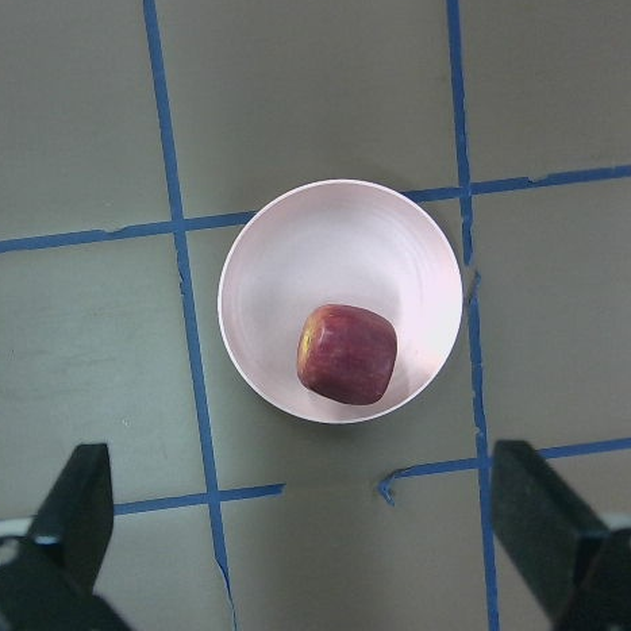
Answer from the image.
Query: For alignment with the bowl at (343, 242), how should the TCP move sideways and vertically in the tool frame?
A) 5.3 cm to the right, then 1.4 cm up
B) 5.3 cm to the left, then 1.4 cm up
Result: A
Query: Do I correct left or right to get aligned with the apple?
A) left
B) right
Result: B
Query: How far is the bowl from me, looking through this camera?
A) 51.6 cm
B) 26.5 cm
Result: A
